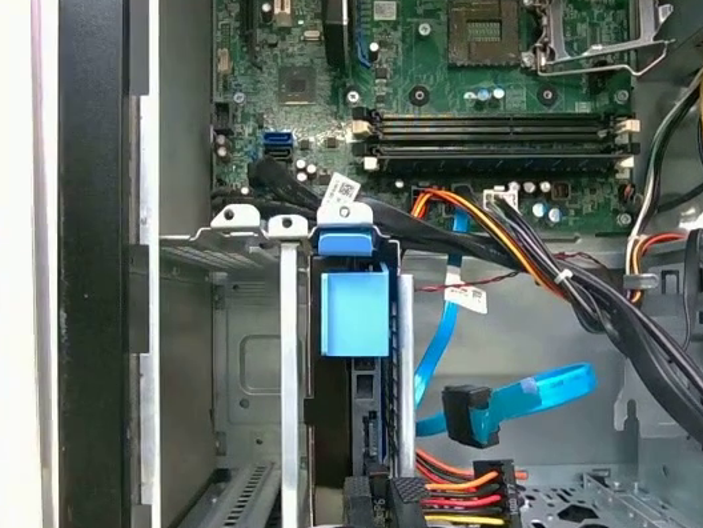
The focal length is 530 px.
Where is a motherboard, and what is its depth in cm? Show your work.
Location: (396, 82)
Edges: (213, 102), (630, 102)
Span in the image = 630 - 213 = 417 px
True span: about 24.1 cm
Depth = focal length * true span / span in the image = 530 * 24.1 / 417 = 30.6 cm
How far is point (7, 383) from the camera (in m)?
0.33
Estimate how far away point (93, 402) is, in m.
0.15
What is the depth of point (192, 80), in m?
0.26
